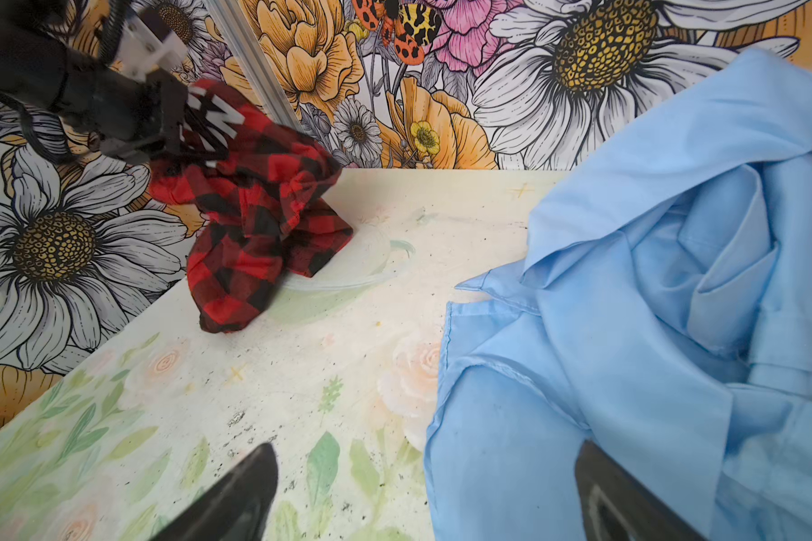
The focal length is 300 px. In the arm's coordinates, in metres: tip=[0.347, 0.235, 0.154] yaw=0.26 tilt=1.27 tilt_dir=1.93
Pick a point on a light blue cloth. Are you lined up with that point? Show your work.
Light blue cloth: at (748, 160)
Where the gripper would land, going straight down: (490, 536)
Offset right in the image ≈ 0.181 m
Offset up in the image ≈ 0.131 m
Image right, in the arm's axes = (cos(yaw), sin(yaw)) = (cos(0.26), sin(0.26)) = (0.966, 0.257)
Image up, in the arm's axes = (-sin(yaw), cos(yaw)) = (-0.257, 0.966)
Move = offset right × image right + offset up × image up = 0.181 × (0.966, 0.257) + 0.131 × (-0.257, 0.966) = (0.141, 0.173) m
New position = tip + move = (0.347, 0.235) + (0.141, 0.173) = (0.488, 0.408) m
Distance to move = √(0.141² + 0.173²) = 0.223 m
Lined up (within 0.02 m)? 0.223 ≥ 0.02, so no
